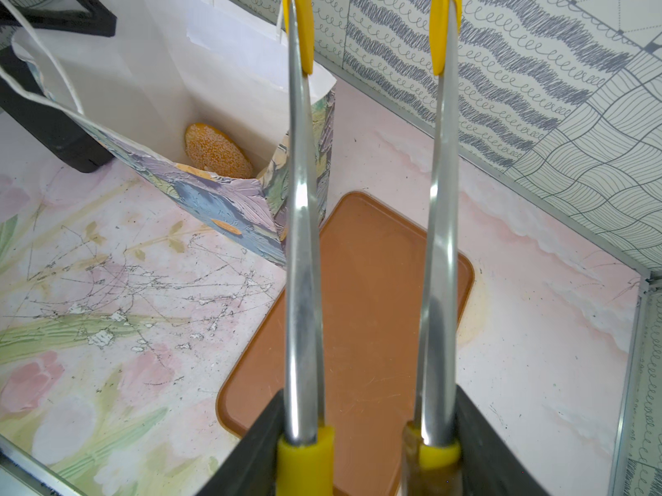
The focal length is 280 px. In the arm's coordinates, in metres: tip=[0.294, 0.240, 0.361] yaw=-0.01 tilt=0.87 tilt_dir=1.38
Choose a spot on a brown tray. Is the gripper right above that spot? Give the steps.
Brown tray: pixel (373, 243)
Going straight down, the gripper lands at: (319, 372)
Offset right in the image ~ 0.079 m
Offset up in the image ~ 0.191 m
Image right, in the arm's axes = (cos(yaw), sin(yaw)) = (cos(-0.01), sin(-0.01)) = (1.000, -0.010)
Image up, in the arm's axes = (-sin(yaw), cos(yaw)) = (0.010, 1.000)
Move = offset right * image right + offset up * image up = 0.079 * (1.000, -0.010) + 0.191 * (0.010, 1.000) = (0.081, 0.190) m
Goal = tip + move = (0.294, 0.240) + (0.081, 0.190) = (0.375, 0.430) m
Length of the move = sqrt(0.081**2 + 0.190**2) = 0.207 m
Lined up (within 0.02 m)? 0.207 >= 0.02, so no
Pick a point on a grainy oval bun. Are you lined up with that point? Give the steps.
Grainy oval bun: pixel (216, 156)
Going straight down, the gripper lands at: (319, 372)
Offset right in the image ~ -0.165 m
Offset up in the image ~ 0.260 m
Image right, in the arm's axes = (cos(yaw), sin(yaw)) = (cos(-0.01), sin(-0.01)) = (1.000, -0.010)
Image up, in the arm's axes = (-sin(yaw), cos(yaw)) = (0.010, 1.000)
Move = offset right * image right + offset up * image up = -0.165 * (1.000, -0.010) + 0.260 * (0.010, 1.000) = (-0.162, 0.262) m
Goal = tip + move = (0.294, 0.240) + (-0.162, 0.262) = (0.132, 0.502) m
Length of the move = sqrt((-0.162)**2 + 0.262**2) = 0.308 m
Lined up (within 0.02 m)? 0.308 >= 0.02, so no
